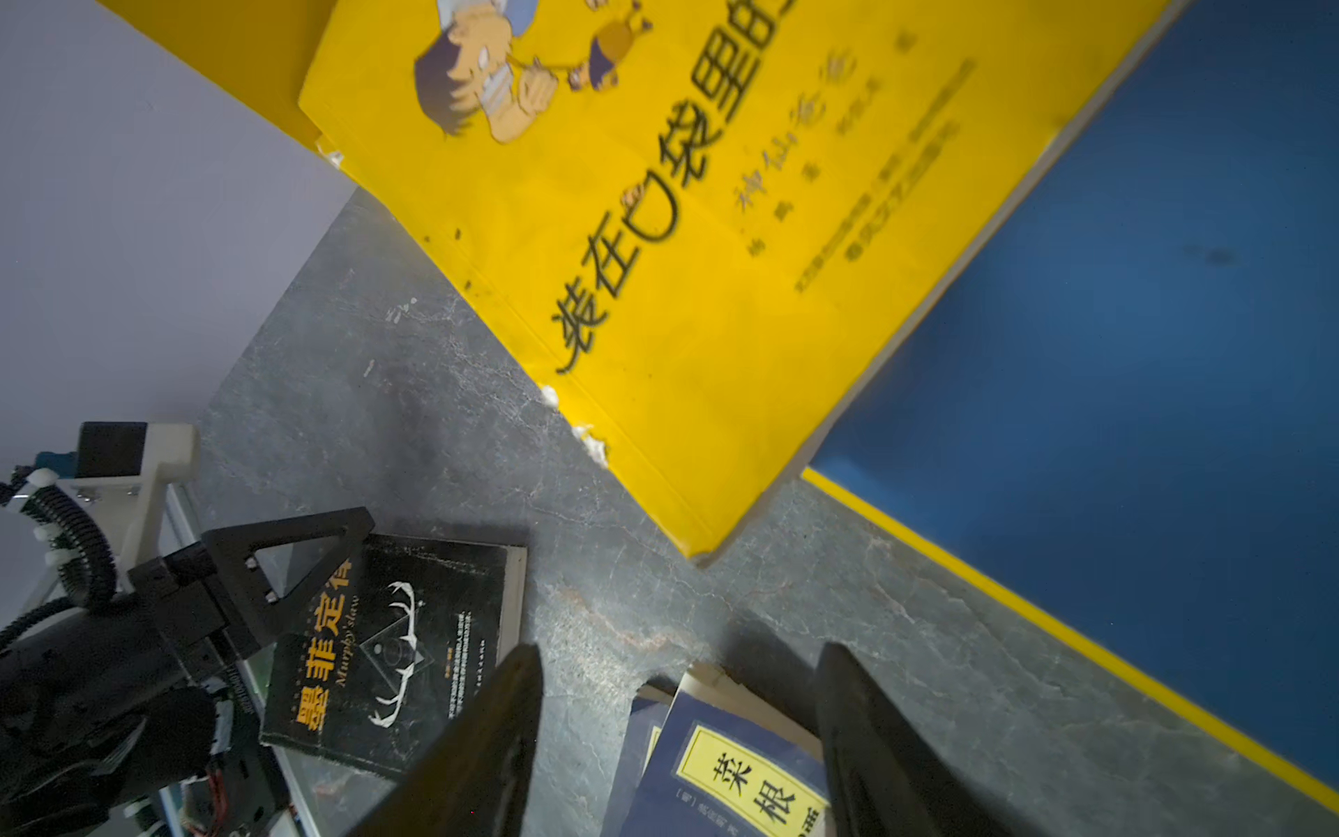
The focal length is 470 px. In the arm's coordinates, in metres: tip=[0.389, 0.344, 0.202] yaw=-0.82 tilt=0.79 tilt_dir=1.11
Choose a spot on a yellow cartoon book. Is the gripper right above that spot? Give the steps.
Yellow cartoon book: at (694, 190)
Where the gripper would land: (785, 582)
Error right in the image ≈ 0.012 m, after correcting for the viewing angle (in raw pixels, the point is left of the landing spot)
Error up in the image ≈ 0.093 m
Image right, in the arm's axes = (cos(yaw), sin(yaw)) = (cos(-0.82), sin(-0.82)) = (0.682, -0.731)
Image up, in the arm's axes = (-sin(yaw), cos(yaw)) = (0.731, 0.682)
Move = error right * image right + error up * image up = 0.012 * (0.682, -0.731) + 0.093 * (0.731, 0.682) = (0.076, 0.055) m
New position = tip + move = (0.389, 0.344) + (0.076, 0.055) = (0.465, 0.399) m
Length of the move = sqrt(0.076^2 + 0.055^2) = 0.094 m
Lined up (within 0.02 m)? 0.094 >= 0.02, so no
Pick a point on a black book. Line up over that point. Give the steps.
Black book: at (402, 643)
Where the gripper would land: (785, 582)
Error right in the image ≈ -0.267 m
Error up in the image ≈ -0.042 m
Image right, in the arm's axes = (cos(yaw), sin(yaw)) = (cos(-0.82), sin(-0.82)) = (0.682, -0.731)
Image up, in the arm's axes = (-sin(yaw), cos(yaw)) = (0.731, 0.682)
Move = error right * image right + error up * image up = -0.267 * (0.682, -0.731) + (-0.042) * (0.731, 0.682) = (-0.213, 0.167) m
New position = tip + move = (0.389, 0.344) + (-0.213, 0.167) = (0.176, 0.511) m
Length of the move = sqrt((-0.213)^2 + 0.167^2) = 0.271 m
Lined up before the move (within 0.02 m)? 0.271 >= 0.02, so no
